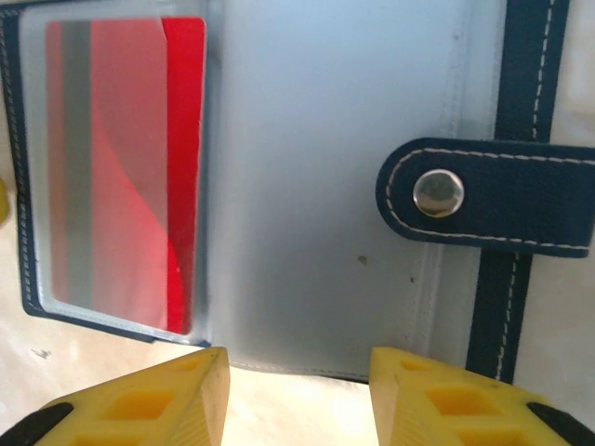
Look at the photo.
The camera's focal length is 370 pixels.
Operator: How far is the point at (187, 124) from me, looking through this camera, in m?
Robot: 0.100 metres
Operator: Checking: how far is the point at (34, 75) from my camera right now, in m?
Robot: 0.117 metres
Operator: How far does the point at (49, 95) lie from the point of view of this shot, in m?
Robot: 0.116 metres
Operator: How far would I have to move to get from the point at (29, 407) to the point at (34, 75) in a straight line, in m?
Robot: 0.128 metres
